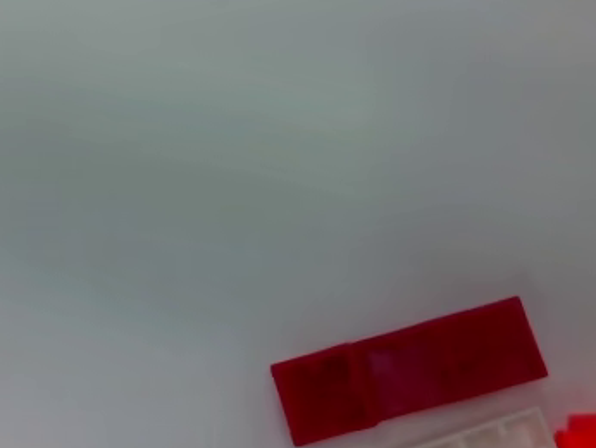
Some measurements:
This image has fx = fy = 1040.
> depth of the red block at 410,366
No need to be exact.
20 centimeters
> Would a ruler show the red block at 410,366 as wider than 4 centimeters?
No
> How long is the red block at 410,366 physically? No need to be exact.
5 centimeters
